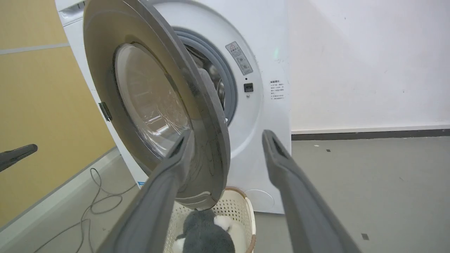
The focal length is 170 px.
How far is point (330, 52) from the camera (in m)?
0.752
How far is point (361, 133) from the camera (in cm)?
87.2
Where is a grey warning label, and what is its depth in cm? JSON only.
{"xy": [233, 48], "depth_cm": 39.6}
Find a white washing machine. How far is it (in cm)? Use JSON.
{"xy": [243, 67], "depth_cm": 41.1}
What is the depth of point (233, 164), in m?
0.530
